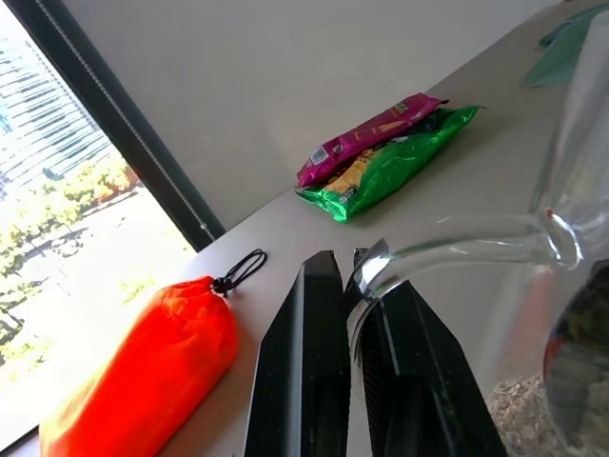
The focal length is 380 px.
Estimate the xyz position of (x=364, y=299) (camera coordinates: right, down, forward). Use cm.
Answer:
(1.2, 1.4, 7.4)

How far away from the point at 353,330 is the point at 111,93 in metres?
0.637

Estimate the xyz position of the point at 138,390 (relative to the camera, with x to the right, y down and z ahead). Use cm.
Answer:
(-10.5, 10.1, 23.5)

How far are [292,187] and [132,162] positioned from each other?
324 mm

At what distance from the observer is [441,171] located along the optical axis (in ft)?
1.226

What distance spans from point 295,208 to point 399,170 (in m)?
0.136

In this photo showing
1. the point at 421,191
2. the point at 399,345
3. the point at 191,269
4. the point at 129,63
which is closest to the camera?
the point at 399,345

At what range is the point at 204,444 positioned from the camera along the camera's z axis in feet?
0.776

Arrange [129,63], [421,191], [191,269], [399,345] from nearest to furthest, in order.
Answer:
1. [399,345]
2. [421,191]
3. [191,269]
4. [129,63]

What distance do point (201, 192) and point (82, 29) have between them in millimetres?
296

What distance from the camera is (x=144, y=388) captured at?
236mm

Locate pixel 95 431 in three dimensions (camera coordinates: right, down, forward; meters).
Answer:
(-0.127, 0.122, 0.225)

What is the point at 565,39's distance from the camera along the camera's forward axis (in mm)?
460

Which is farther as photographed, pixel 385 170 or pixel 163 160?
pixel 163 160

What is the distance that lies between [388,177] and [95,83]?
0.480 m

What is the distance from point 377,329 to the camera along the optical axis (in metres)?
0.068

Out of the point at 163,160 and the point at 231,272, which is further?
the point at 163,160

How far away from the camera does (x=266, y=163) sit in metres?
0.661

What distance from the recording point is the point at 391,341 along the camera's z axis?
0.213 feet

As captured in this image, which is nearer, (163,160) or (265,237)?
(265,237)

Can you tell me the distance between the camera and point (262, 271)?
375 millimetres

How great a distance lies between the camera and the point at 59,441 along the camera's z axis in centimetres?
22.9
